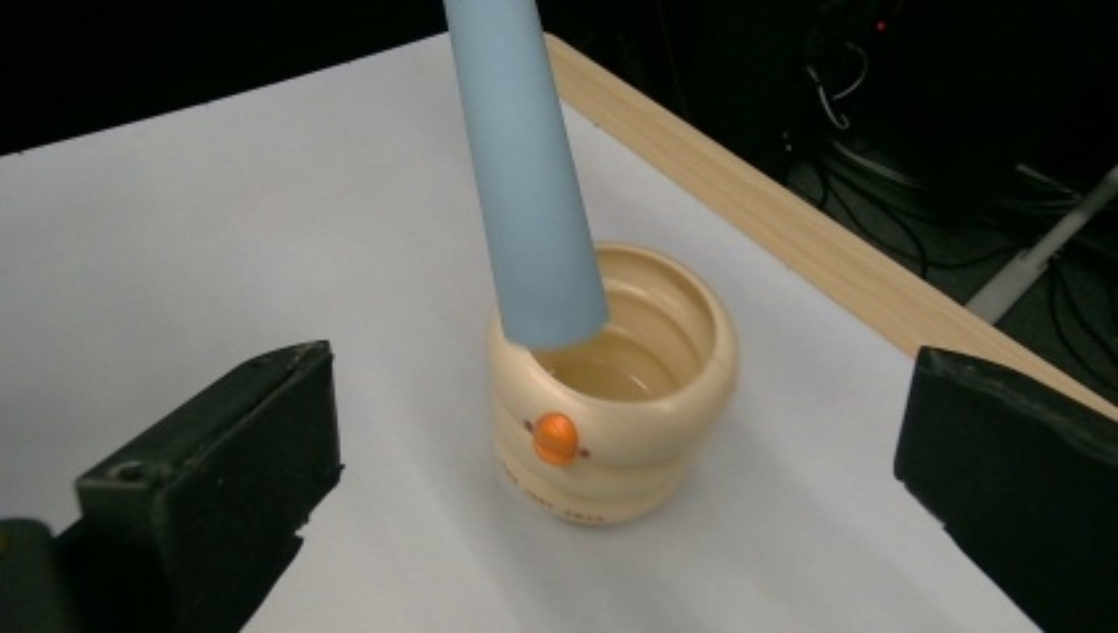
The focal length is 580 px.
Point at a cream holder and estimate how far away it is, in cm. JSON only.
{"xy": [623, 454], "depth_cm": 20.7}
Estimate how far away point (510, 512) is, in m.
0.27
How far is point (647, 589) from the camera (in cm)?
25.5
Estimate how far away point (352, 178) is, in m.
0.42
